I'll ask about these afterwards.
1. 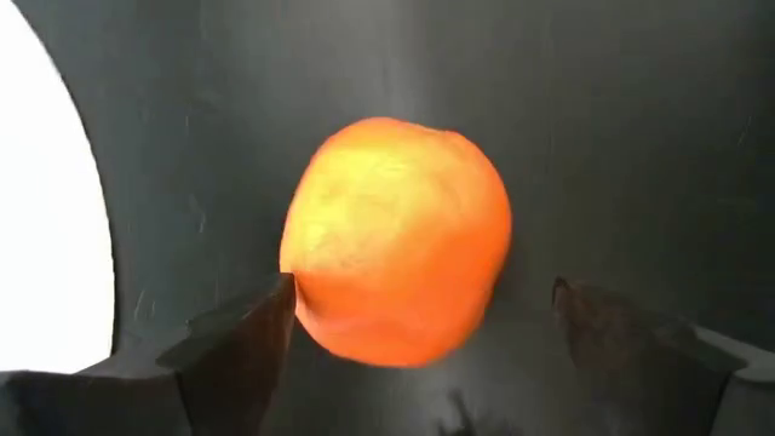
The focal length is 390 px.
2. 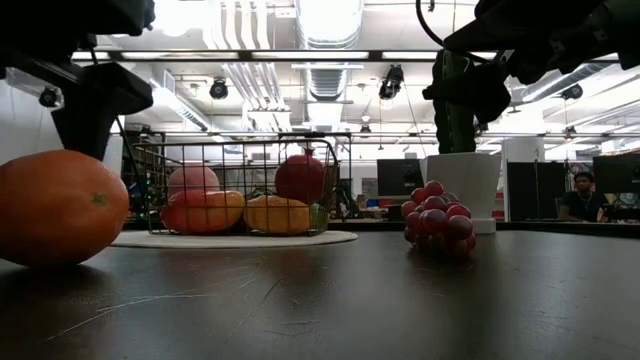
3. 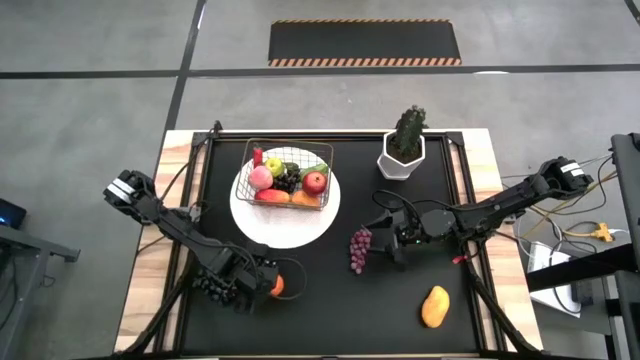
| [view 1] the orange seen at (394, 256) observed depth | 4 inches. |
